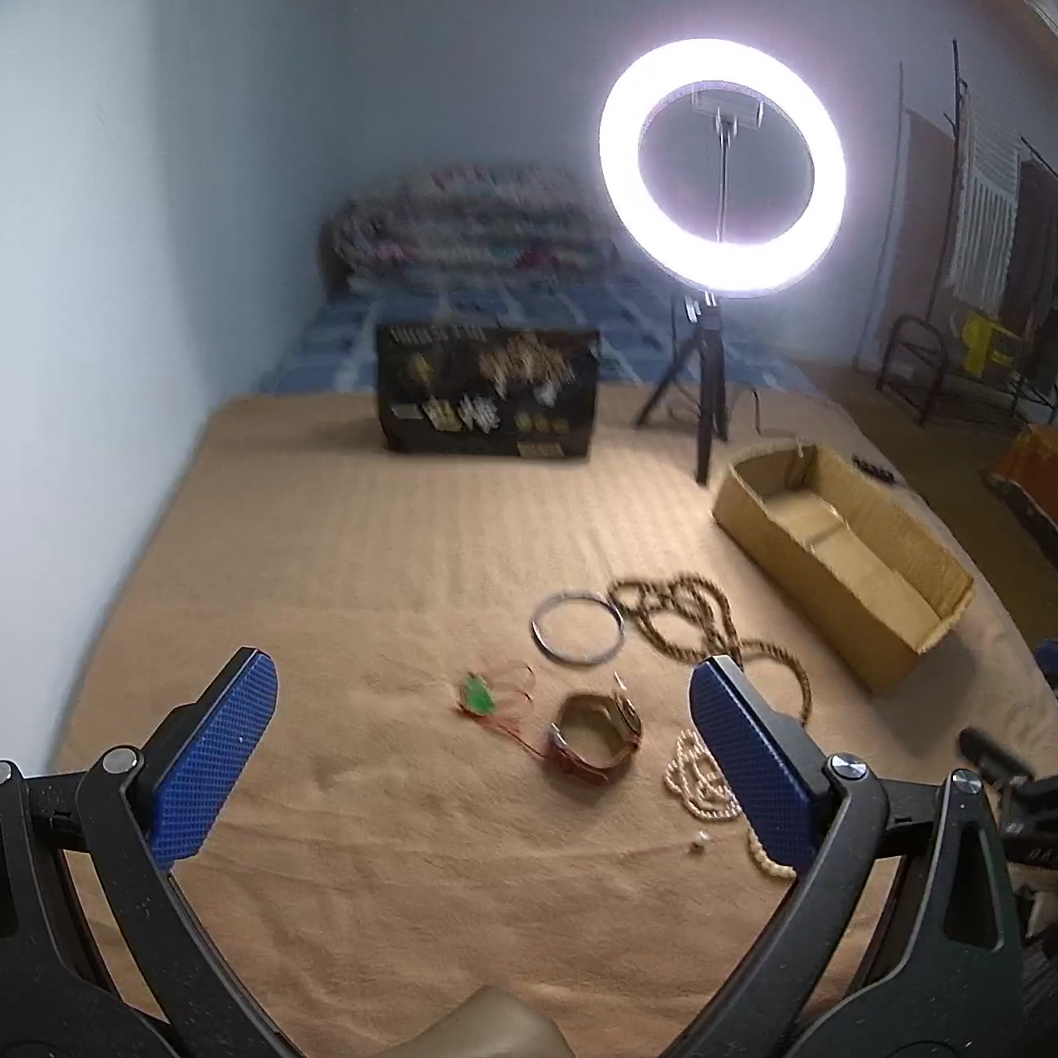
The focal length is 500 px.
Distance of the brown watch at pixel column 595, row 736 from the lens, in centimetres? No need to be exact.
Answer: 30 centimetres or so.
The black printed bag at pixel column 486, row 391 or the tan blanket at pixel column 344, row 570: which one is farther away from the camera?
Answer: The black printed bag is the more distant one.
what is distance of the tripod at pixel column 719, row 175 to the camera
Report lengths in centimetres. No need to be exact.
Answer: Close to 36 centimetres.
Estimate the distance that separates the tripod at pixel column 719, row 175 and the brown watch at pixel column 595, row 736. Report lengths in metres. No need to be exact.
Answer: Just about 0.50 metres.
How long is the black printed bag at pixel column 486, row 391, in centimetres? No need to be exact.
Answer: Approximately 23 centimetres.
